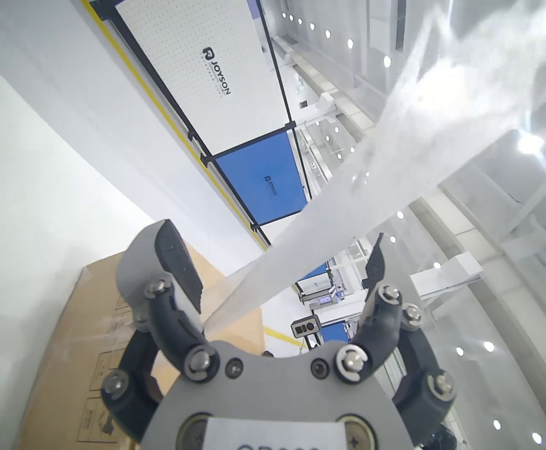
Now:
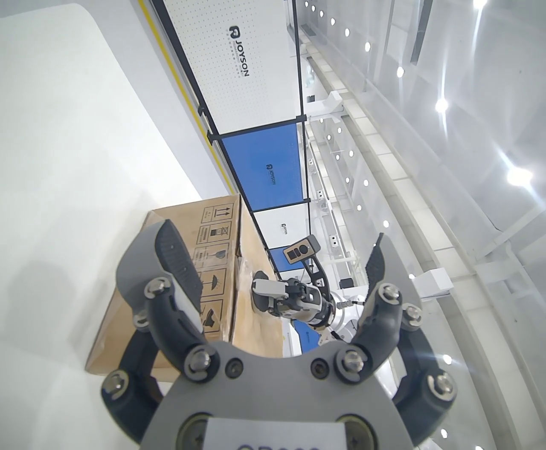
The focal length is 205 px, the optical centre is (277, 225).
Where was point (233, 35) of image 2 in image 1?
[207, 56]
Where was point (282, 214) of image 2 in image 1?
[289, 223]
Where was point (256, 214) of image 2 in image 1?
[262, 227]
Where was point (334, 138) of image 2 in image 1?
[332, 138]
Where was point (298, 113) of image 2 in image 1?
[287, 121]
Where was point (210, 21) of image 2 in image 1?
[183, 48]
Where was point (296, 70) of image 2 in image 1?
[276, 79]
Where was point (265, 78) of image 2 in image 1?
[247, 92]
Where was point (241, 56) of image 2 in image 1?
[219, 76]
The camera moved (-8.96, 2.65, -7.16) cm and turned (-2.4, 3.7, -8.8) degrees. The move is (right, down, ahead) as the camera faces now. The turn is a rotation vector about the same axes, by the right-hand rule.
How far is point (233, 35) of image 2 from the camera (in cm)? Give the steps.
In image 1: (207, 56)
Lens distortion: too large to triangulate
Depth: about 166.3 cm
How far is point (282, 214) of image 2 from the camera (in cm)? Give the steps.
In image 1: (289, 223)
Lens distortion: small
Without the rotation = (289, 223) rotated by (2.4, -3.7, 8.8) degrees = (277, 215)
Disparity in x = 277 - 282 = -5 px, too small to triangulate
Depth: about 374.0 cm
